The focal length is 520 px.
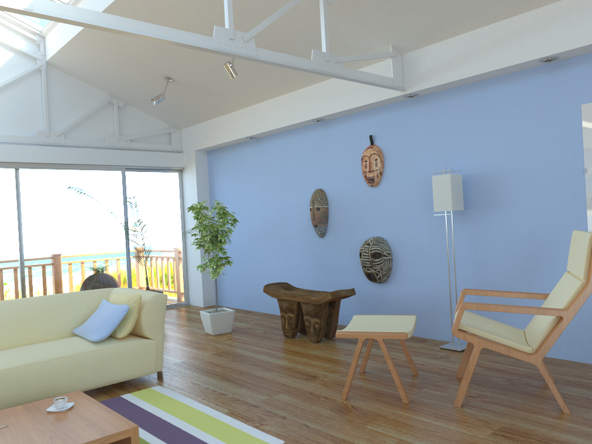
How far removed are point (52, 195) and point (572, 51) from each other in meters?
5.69

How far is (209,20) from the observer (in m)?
4.74

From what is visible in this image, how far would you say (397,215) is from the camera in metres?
4.94

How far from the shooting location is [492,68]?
396 cm

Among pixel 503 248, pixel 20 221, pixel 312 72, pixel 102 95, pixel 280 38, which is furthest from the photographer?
pixel 102 95

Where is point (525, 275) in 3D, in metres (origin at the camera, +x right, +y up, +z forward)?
(1.79, -0.42, 4.04)

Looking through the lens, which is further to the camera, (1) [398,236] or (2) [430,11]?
(1) [398,236]

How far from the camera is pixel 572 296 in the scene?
2881 millimetres

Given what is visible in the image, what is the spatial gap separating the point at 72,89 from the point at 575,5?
5.65 metres

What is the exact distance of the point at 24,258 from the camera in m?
6.13

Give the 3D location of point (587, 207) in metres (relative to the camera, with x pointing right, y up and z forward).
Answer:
(2.06, 0.10, 3.68)

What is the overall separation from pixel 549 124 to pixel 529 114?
174 millimetres

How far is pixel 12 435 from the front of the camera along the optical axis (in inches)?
95.1

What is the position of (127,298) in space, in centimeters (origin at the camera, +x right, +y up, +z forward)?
(-126, -57, 388)

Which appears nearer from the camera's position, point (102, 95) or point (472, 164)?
point (472, 164)

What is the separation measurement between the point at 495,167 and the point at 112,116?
16.4ft

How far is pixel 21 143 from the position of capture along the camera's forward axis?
6147mm

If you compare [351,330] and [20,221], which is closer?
[351,330]

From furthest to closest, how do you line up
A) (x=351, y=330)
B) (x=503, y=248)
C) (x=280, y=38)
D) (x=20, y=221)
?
1. (x=20, y=221)
2. (x=280, y=38)
3. (x=503, y=248)
4. (x=351, y=330)

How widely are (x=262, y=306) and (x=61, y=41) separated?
391cm

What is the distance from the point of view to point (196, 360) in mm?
4402

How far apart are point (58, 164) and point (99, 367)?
368 centimetres

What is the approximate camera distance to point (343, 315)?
18.1 feet
